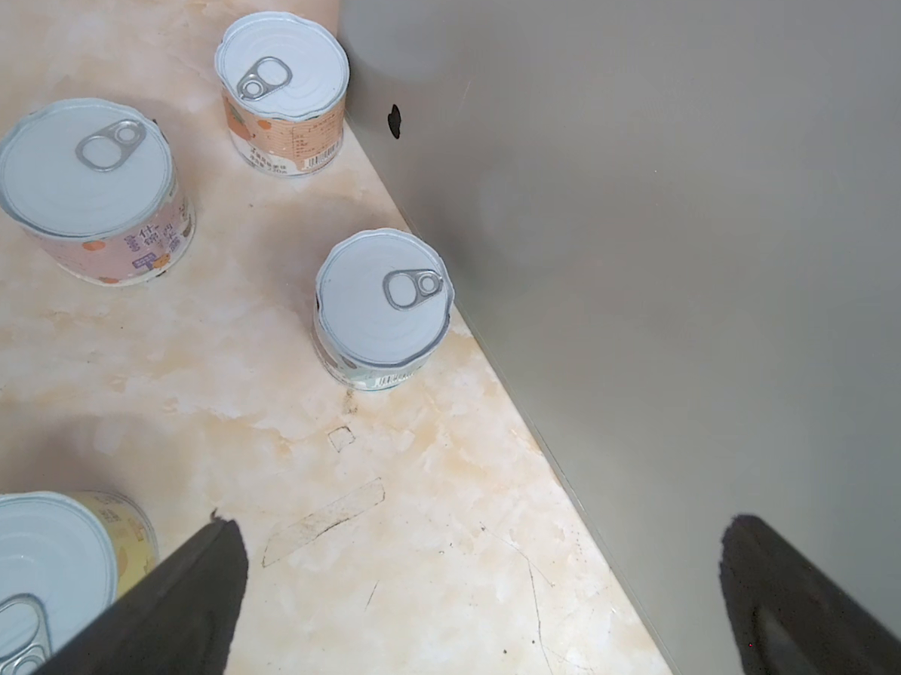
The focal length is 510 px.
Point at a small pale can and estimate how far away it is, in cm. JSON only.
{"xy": [85, 182], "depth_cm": 24.6}
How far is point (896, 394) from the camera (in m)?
0.131
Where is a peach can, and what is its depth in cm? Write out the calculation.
Position in the image: (281, 62)
Opposite edges: (222, 94), (344, 94)
Size in the image = 344 - 222 = 122 px
Actual size ~ 6.8 cm
Distance = focal length * actual size / size in the image = 510 * 6.8 / 122 = 28.4 cm
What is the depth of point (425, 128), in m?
0.277
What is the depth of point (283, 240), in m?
0.326
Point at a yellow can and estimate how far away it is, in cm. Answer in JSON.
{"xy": [125, 521], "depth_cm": 22.7}
